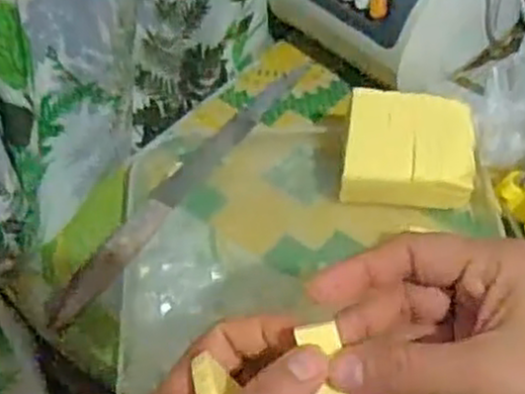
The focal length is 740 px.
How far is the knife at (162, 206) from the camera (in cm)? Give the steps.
Edges: (299, 66), (48, 329)
True span across the view ≈ 24.3 cm
Apparent span = √((299 - 48)² + (329 - 66)²) = 364 px
Distance from the camera = focal length · true span / apparent span = 740 · 24.3 / 364 = 49.4 cm
